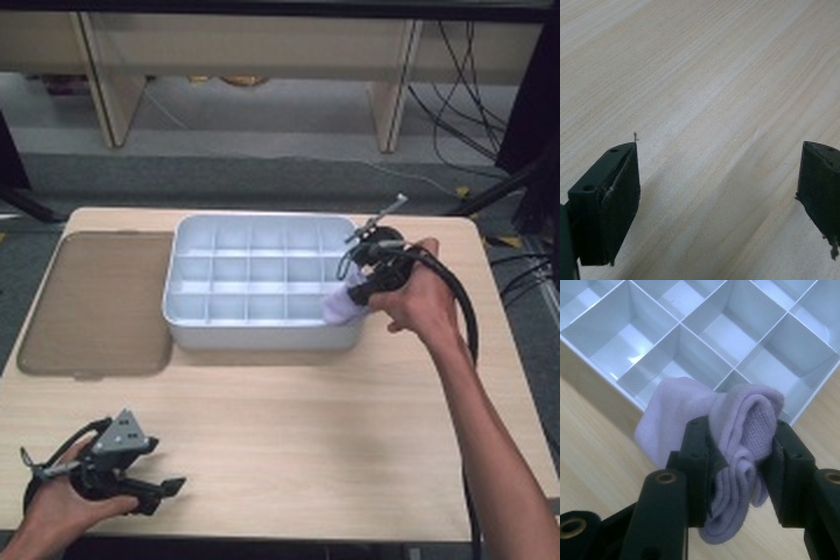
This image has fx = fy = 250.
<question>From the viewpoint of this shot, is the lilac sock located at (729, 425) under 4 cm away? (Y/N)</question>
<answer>N.</answer>
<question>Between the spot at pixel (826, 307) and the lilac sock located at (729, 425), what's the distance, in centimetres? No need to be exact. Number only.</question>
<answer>27</answer>
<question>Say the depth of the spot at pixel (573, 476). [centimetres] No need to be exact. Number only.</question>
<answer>24</answer>
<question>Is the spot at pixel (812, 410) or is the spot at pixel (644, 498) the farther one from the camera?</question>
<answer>spot at pixel (812, 410)</answer>
